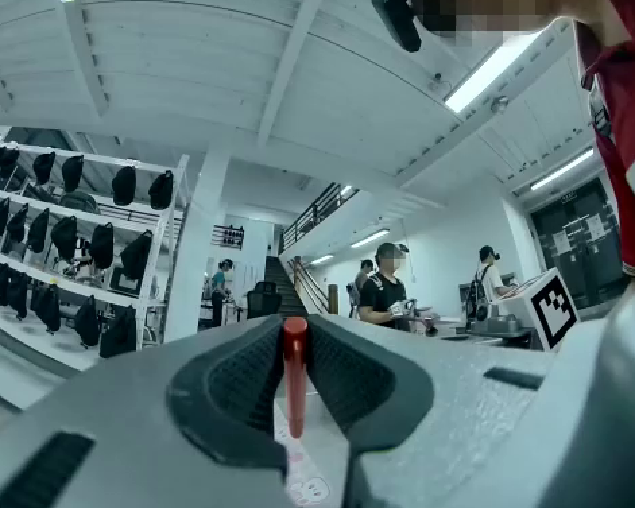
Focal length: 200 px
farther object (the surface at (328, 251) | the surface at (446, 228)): The surface at (328, 251).
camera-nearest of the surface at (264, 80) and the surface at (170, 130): The surface at (264, 80).
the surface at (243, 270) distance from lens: 12.4 ft.
